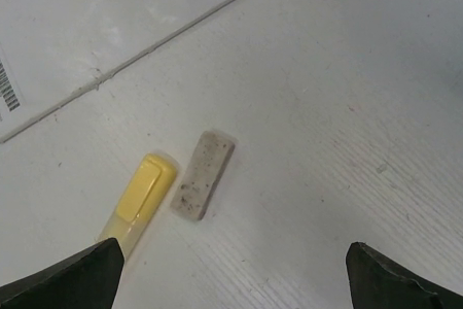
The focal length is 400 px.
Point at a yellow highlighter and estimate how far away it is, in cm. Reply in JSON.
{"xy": [148, 187], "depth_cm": 25.5}
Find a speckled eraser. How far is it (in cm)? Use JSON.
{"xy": [210, 159], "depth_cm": 25.0}
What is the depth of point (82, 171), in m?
0.283
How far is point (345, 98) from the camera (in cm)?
24.2
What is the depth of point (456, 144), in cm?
22.8
